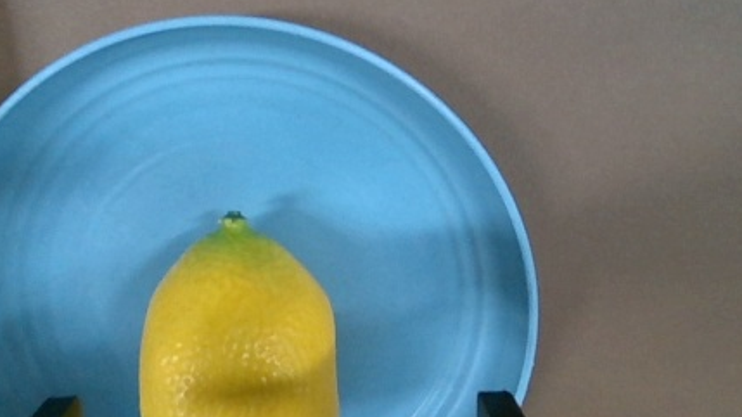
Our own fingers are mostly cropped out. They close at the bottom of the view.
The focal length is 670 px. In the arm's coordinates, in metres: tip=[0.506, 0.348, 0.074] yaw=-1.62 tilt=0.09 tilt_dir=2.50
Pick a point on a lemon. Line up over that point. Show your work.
Lemon: at (239, 341)
Going straight down, the gripper lands at: (287, 371)
Gap right in the image ~ -0.013 m
Gap up in the image ~ 0.008 m
Image right, in the arm's axes = (cos(yaw), sin(yaw)) = (cos(-1.62), sin(-1.62)) = (-0.049, -0.999)
Image up, in the arm's axes = (-sin(yaw), cos(yaw)) = (0.999, -0.049)
Move = gap right * image right + gap up * image up = -0.013 * (-0.049, -0.999) + 0.008 * (0.999, -0.049) = (0.009, 0.013) m
New position = tip + move = (0.506, 0.348) + (0.009, 0.013) = (0.515, 0.361) m
Distance to move = sqrt(0.009**2 + 0.013**2) = 0.016 m
Already lined up (within 0.02 m)? 0.016 < 0.02, so yes
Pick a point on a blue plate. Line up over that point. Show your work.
Blue plate: at (170, 125)
Going straight down, the gripper lands at: (287, 371)
Gap right in the image ~ -0.042 m
Gap up in the image ~ 0.059 m
Image right, in the arm's axes = (cos(yaw), sin(yaw)) = (cos(-1.62), sin(-1.62)) = (-0.049, -0.999)
Image up, in the arm's axes = (-sin(yaw), cos(yaw)) = (0.999, -0.049)
Move = gap right * image right + gap up * image up = -0.042 * (-0.049, -0.999) + 0.059 * (0.999, -0.049) = (0.061, 0.039) m
New position = tip + move = (0.506, 0.348) + (0.061, 0.039) = (0.567, 0.387) m
Distance to move = sqrt(0.061**2 + 0.039**2) = 0.072 m
Already lined up (within 0.02 m)? 0.072 >= 0.02, so no
